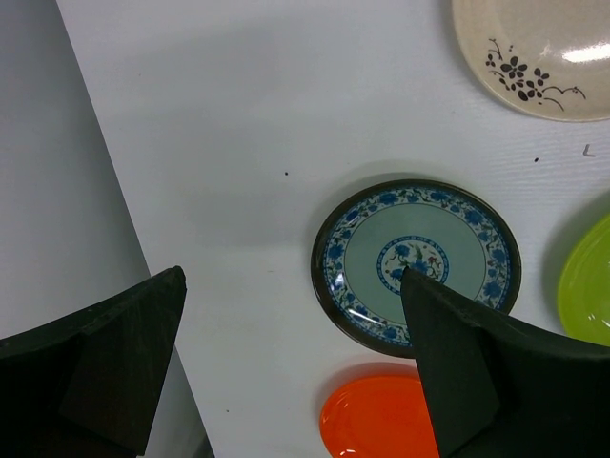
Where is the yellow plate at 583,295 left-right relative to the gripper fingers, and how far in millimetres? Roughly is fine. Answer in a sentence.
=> It's 202 millimeters to the right.
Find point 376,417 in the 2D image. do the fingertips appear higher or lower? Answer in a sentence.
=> In the 2D image, the fingertips appear higher than point 376,417.
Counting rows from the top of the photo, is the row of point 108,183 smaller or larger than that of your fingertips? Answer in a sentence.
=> The row number is smaller for point 108,183.
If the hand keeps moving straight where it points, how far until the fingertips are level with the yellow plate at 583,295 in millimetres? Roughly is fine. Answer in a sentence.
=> The yellow plate at 583,295 is 49 millimeters ahead.
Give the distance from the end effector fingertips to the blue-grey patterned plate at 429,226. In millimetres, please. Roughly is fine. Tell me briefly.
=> 156 millimeters.
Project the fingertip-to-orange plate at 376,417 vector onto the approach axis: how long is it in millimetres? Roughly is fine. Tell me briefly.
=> 9 millimeters or so.
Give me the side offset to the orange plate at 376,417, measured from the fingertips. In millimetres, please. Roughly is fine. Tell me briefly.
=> 71 millimeters to the right, approximately.
